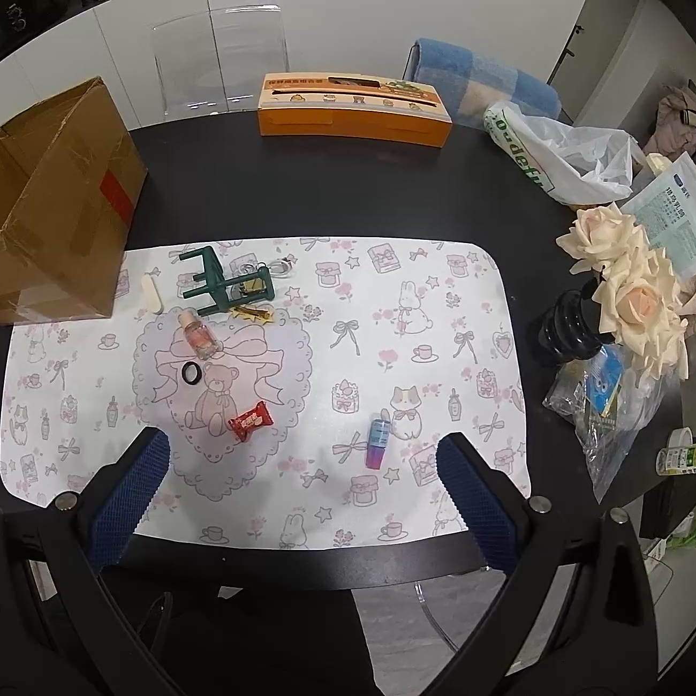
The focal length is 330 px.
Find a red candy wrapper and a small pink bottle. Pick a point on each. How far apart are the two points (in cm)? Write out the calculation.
Red candy wrapper: at (253, 419), depth ≈ 35.7 cm
Small pink bottle: at (197, 334), depth ≈ 38.4 cm
Gap across the image ≈ 11.9 cm
Depth gap = 38.4 - 35.7 = 2.7 cm
Straight-line distance = √(gap across the image² + depth gap²) = √(11.9² + 2.7²) = 12.2 cm
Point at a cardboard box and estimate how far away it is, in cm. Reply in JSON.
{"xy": [30, 235], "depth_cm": 23.5}
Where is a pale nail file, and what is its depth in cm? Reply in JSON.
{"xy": [149, 288], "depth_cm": 41.1}
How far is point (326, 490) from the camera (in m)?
0.347
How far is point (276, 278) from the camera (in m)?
0.423
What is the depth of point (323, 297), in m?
0.415
